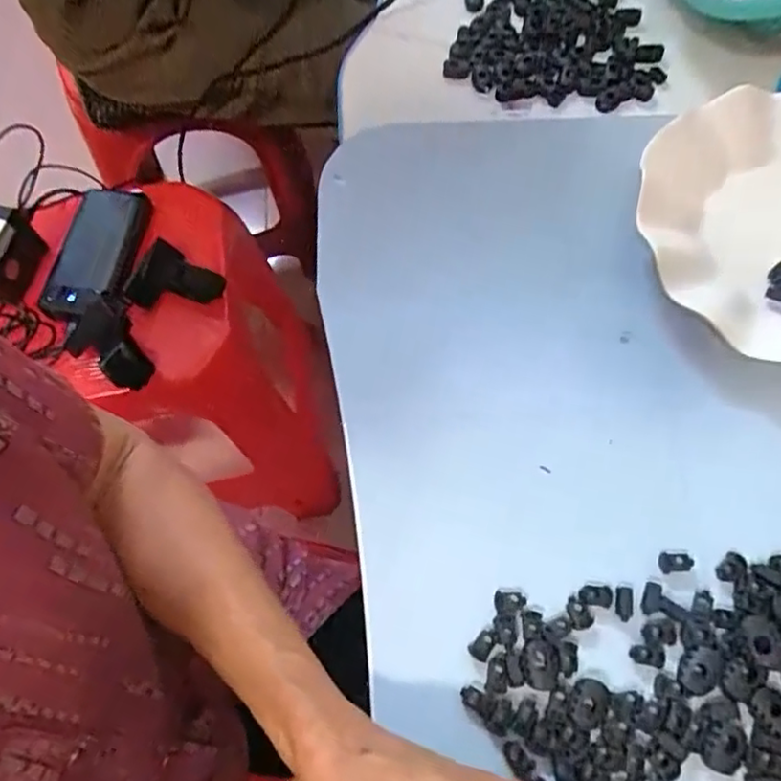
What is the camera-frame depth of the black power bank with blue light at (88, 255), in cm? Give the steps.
Edge pixels: (124, 191), (67, 321)
Actual span parallel to the image plane ≈ 14.9 cm
Apparent span = √((124 − 67)² + (321 − 191)²) = 142 px
Focal length ≈ 640 px
Distance from the camera = focal length × actual span / apparent span = 640 × 14.9 / 142 = 67.2 cm
